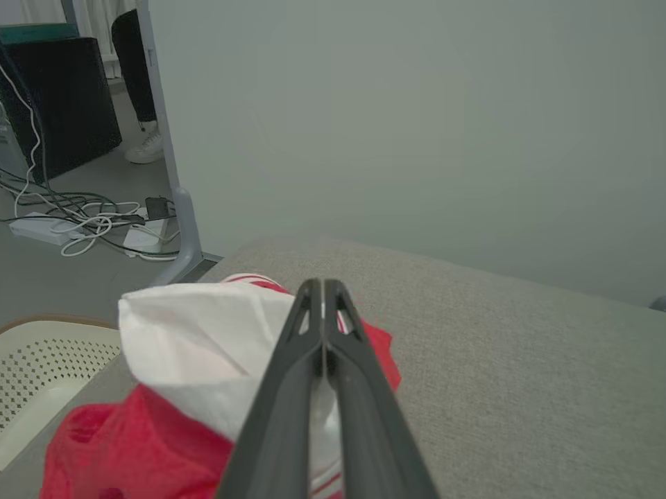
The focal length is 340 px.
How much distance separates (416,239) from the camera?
0.627 m

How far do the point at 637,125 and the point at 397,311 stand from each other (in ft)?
1.516

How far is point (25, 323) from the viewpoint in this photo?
50.6cm

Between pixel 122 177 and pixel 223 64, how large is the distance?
0.878 m

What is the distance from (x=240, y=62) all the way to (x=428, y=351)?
0.537 meters

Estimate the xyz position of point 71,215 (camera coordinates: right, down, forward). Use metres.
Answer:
(-0.778, -0.103, 0.988)

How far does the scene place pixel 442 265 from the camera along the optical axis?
35.4 cm

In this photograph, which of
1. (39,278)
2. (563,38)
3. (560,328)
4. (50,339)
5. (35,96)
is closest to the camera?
(560,328)

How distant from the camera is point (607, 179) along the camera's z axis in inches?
19.53

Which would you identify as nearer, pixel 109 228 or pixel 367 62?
pixel 367 62

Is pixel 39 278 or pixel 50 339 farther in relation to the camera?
pixel 39 278

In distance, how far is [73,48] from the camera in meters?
1.048

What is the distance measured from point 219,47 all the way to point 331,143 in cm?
23.5

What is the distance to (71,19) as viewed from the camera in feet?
3.479

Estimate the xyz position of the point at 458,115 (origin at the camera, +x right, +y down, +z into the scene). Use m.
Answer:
(0.189, -0.201, 0.513)

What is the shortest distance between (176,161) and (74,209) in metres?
0.601

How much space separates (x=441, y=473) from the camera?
0.171 m

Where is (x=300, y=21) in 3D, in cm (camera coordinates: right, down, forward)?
(-4.8, -33.6, 50.6)

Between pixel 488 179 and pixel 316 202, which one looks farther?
pixel 316 202

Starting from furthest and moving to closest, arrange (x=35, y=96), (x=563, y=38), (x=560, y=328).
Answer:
(x=35, y=96) → (x=563, y=38) → (x=560, y=328)

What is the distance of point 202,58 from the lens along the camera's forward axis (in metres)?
0.566

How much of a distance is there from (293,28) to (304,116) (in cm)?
12.5

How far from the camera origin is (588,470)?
171mm
